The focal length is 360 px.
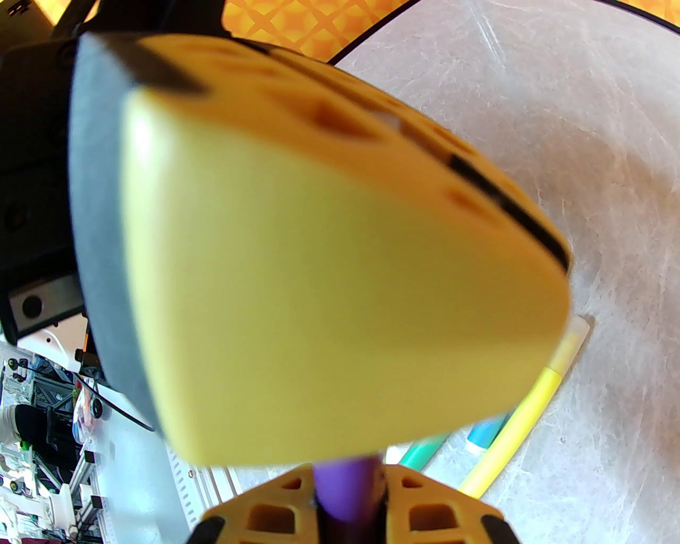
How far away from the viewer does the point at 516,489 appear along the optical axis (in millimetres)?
169

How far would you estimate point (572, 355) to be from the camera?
0.178 metres

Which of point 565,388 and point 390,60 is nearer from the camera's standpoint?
point 565,388

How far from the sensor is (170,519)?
33.7cm

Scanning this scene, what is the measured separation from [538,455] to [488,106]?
0.296 meters

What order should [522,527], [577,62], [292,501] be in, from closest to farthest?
[292,501] → [522,527] → [577,62]

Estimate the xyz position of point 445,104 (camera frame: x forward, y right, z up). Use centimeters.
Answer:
(31.5, 10.5, 19.1)

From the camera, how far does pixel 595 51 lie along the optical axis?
0.223m

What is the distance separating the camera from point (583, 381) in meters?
0.170

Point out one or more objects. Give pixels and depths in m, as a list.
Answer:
- purple pen (345, 496): 0.063 m

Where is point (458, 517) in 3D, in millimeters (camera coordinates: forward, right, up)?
(61, 25, -48)

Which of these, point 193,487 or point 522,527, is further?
point 193,487

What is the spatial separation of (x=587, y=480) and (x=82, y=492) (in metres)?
0.879

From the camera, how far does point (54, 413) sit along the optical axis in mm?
1876

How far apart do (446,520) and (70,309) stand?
0.104m

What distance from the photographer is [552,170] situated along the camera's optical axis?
0.226m

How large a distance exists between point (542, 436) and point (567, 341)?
0.060m

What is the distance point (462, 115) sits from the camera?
0.976ft
